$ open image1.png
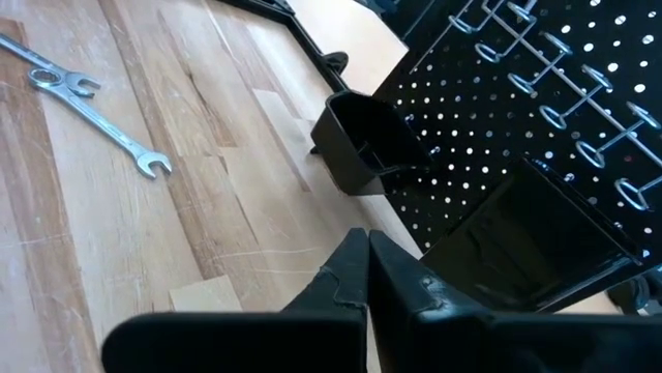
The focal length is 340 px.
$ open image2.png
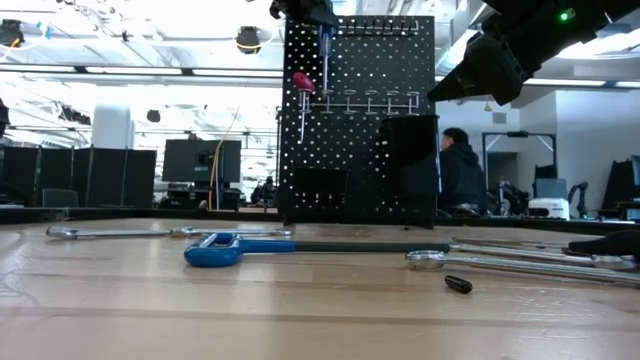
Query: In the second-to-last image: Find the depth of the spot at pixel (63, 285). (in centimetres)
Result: Around 19.1 centimetres
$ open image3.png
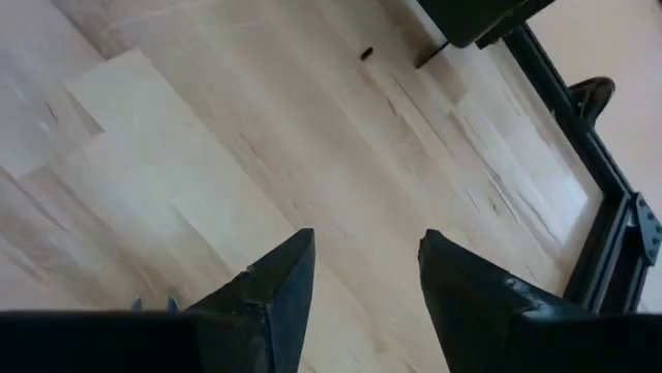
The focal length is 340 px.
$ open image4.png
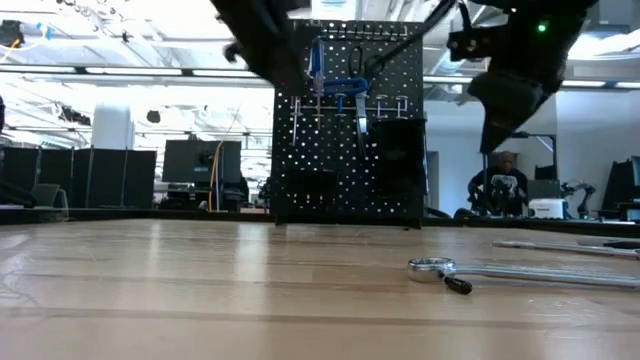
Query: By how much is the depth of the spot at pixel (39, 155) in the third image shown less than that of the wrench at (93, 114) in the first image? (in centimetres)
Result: 11.2 centimetres
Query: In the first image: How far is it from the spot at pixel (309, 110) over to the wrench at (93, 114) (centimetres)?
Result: Around 28.1 centimetres
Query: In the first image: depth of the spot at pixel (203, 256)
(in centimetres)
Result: Around 25.3 centimetres
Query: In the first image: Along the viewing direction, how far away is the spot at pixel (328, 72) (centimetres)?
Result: Around 60.2 centimetres
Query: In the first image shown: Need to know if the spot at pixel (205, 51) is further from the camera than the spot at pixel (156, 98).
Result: Yes
